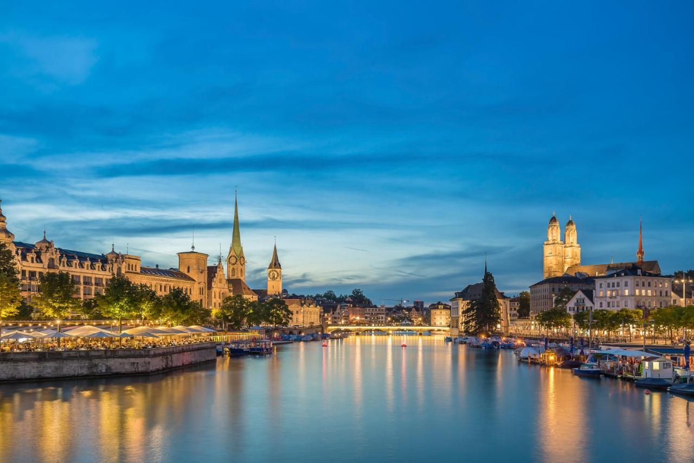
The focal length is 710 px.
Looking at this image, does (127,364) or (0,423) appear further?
(127,364)

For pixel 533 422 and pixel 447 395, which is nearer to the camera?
pixel 533 422

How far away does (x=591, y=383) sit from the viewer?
2916 inches

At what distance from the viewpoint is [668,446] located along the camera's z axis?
4291cm

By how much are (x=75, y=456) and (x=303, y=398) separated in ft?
94.9

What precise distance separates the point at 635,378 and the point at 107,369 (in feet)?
176

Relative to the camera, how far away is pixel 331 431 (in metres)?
48.3

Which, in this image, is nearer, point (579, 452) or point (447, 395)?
point (579, 452)

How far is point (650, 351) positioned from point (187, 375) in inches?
2040

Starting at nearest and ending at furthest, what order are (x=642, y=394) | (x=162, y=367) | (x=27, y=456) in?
1. (x=27, y=456)
2. (x=642, y=394)
3. (x=162, y=367)

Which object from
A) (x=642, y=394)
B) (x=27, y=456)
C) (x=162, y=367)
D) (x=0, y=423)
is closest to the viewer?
(x=27, y=456)

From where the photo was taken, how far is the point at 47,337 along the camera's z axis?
76438 mm

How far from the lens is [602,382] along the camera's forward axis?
245ft

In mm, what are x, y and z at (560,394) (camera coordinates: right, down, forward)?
(19905, 15226, 66000)

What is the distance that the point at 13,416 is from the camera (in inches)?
1911

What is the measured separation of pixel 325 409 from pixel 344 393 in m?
10.9

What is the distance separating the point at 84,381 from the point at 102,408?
55.6ft

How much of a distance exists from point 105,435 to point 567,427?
30.8 metres

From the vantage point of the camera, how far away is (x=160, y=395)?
6078 centimetres

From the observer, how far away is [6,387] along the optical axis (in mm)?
62219

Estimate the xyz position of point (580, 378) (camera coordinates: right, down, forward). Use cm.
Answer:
(2635, 1655, 7969)

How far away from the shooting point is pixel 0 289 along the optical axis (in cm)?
7969

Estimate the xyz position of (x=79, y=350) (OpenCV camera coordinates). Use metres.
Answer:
(-26.26, 11.71, 69.44)
